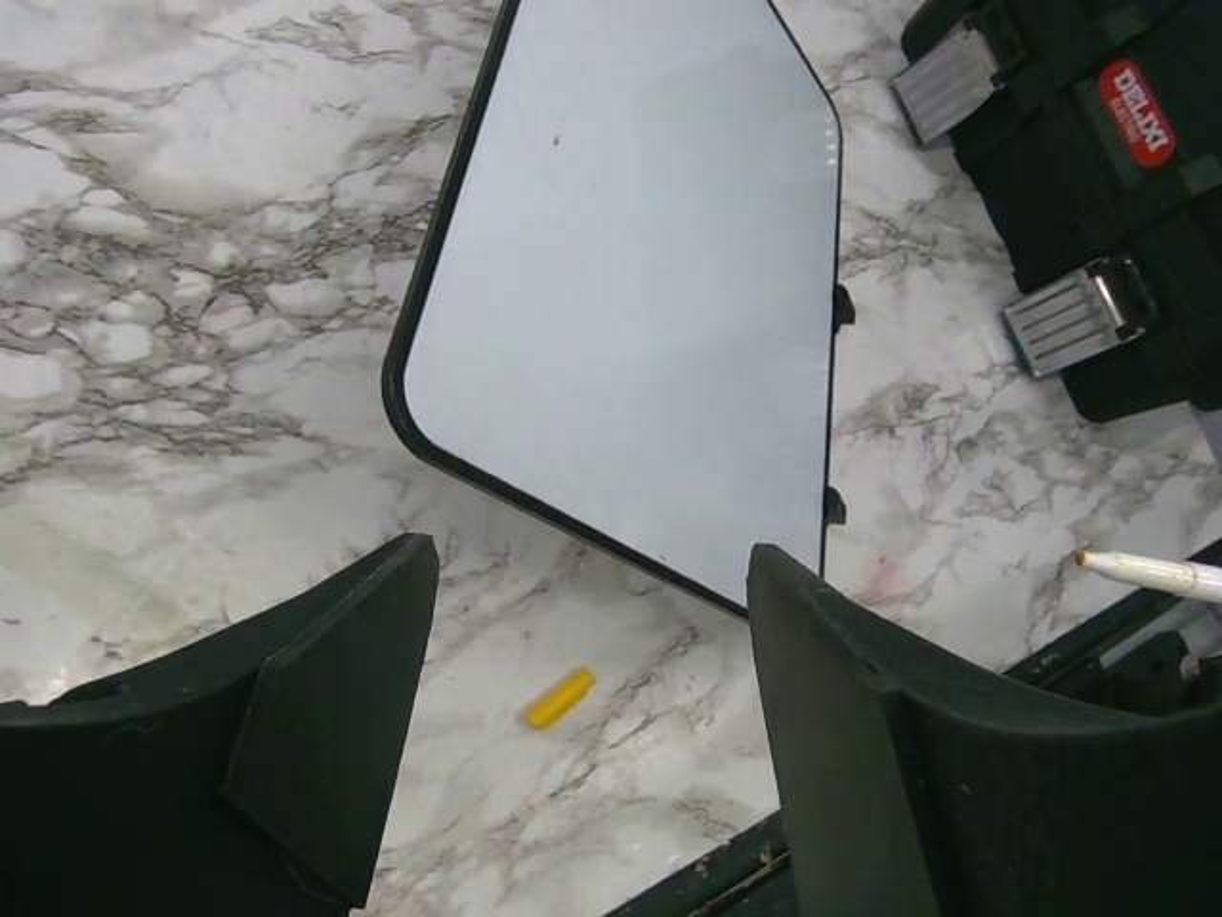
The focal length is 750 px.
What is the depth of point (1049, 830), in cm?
5.0
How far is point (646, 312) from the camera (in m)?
0.34
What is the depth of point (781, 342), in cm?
44.6
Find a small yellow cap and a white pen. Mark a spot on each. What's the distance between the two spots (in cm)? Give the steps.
Small yellow cap: pixel (566, 696), depth: about 40.2 cm
White pen: pixel (1135, 568), depth: about 20.0 cm
Gap across the image: about 19.3 cm
Depth gap = 40.2 - 20.0 = 20.2 cm
Straight-line distance = sqrt(gap across the image^2 + depth gap^2) = sqrt(19.3^2 + 20.2^2) = 27.9 cm
